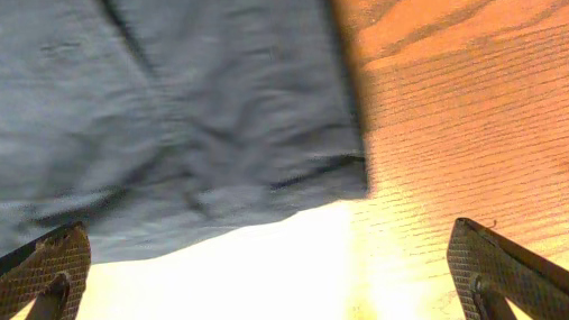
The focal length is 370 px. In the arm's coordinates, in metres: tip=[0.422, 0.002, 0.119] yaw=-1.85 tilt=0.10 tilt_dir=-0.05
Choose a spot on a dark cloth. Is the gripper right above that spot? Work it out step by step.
Dark cloth: pixel (132, 101)
Spot straight below the gripper: (271, 103)
Error right in the picture ≈ -0.083 m
Error up in the picture ≈ 0.000 m
Picture right, in the arm's axes = (cos(yaw), sin(yaw)) = (cos(-1.85), sin(-1.85)) = (-0.276, -0.961)
Picture up, in the arm's axes = (-sin(yaw), cos(yaw)) = (0.961, -0.276)
Move = error right · picture right + error up · picture up = -0.083 · (-0.276, -0.961) + 0.000 · (0.961, -0.276) = (0.023, 0.080) m
New position = tip + move = (0.422, 0.002) + (0.023, 0.080) = (0.445, 0.082) m
Length of the move = √(0.023² + 0.080²) = 0.083 m
Lined up (within 0.02 m)? 0.083 ≥ 0.02, so no
